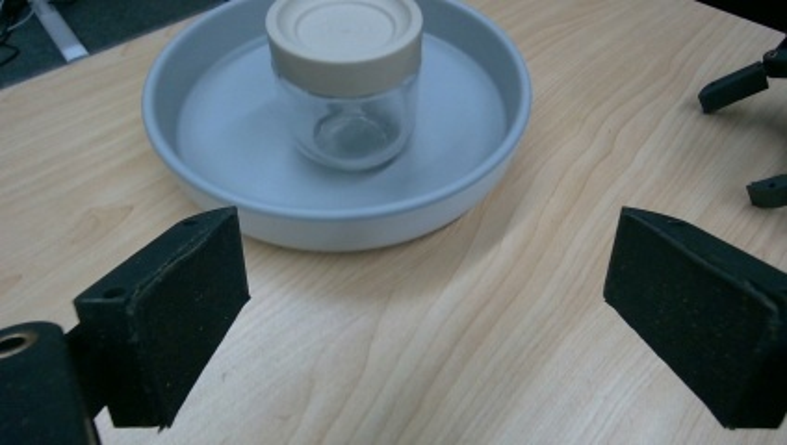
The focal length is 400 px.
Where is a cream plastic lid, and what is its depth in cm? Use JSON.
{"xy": [346, 41], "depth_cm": 19.6}
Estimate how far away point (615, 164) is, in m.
0.285
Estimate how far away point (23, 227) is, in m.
0.246
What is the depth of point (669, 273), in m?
0.077
